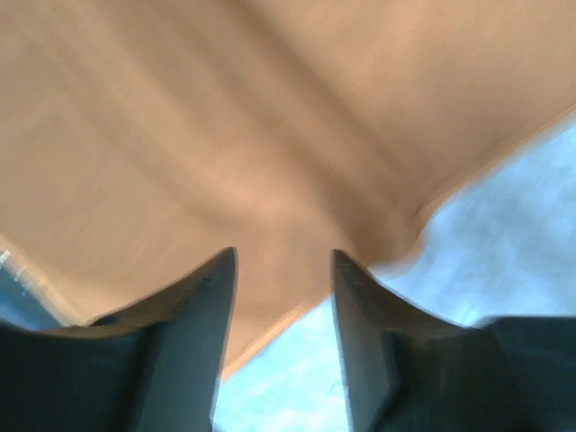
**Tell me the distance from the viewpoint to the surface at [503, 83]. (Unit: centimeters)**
That's 15.0 cm.

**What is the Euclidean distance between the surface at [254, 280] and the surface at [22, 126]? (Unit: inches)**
Straight line: 7.2 in.

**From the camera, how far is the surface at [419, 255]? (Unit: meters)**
I'd estimate 0.202 m.

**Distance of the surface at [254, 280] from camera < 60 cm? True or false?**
True.

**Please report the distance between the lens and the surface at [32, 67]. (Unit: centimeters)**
Its depth is about 20.6 cm.

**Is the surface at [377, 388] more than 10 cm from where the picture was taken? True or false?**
False.

